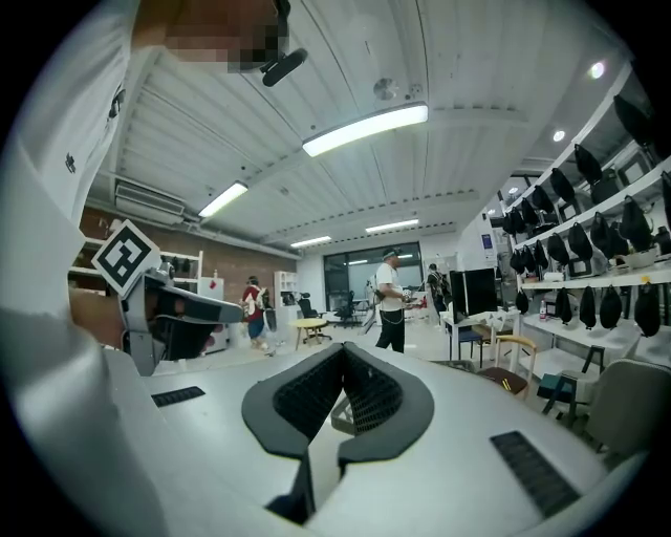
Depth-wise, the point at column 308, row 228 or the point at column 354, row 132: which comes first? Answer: The point at column 354, row 132 sits closer.
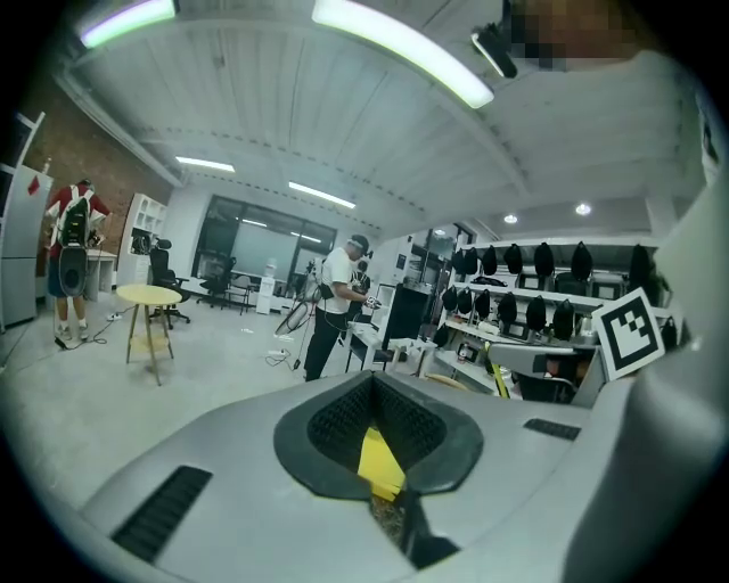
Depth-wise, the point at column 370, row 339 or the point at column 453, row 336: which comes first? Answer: The point at column 370, row 339 sits closer.
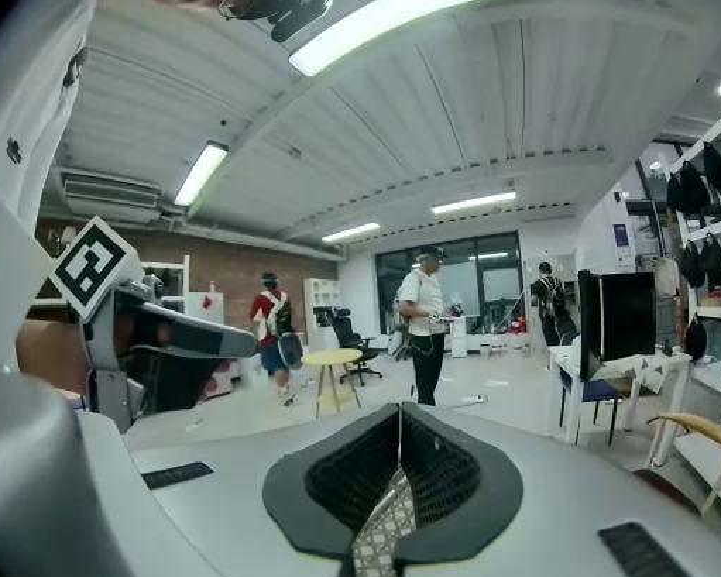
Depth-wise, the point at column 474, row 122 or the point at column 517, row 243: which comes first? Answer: The point at column 474, row 122 sits closer.
